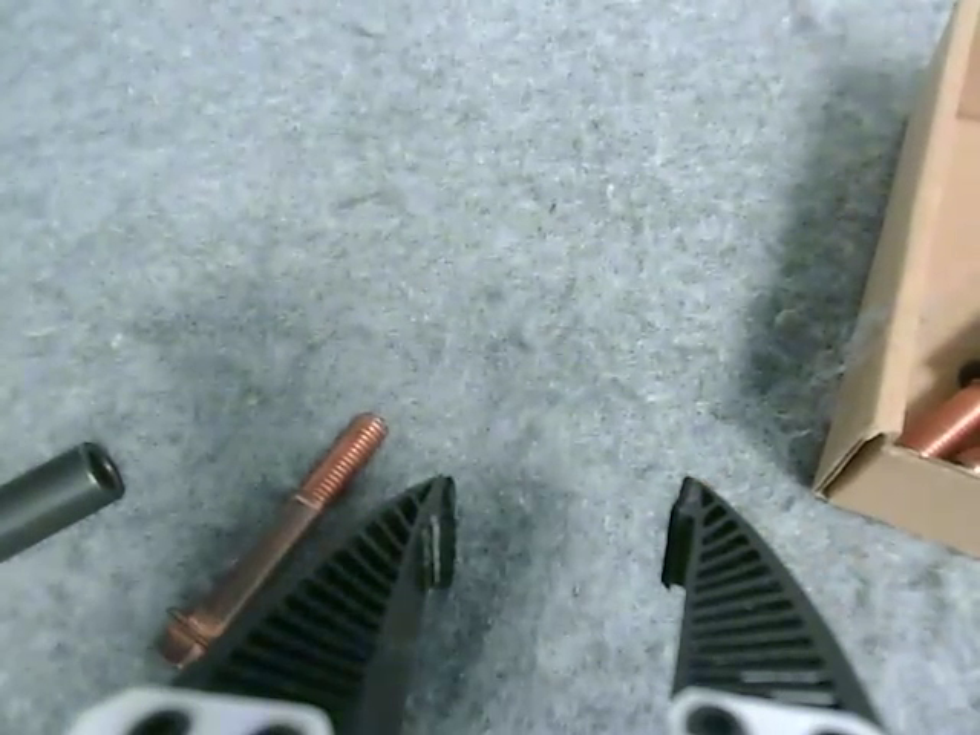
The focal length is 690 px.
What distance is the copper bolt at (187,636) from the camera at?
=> Looks like 5.9 inches.
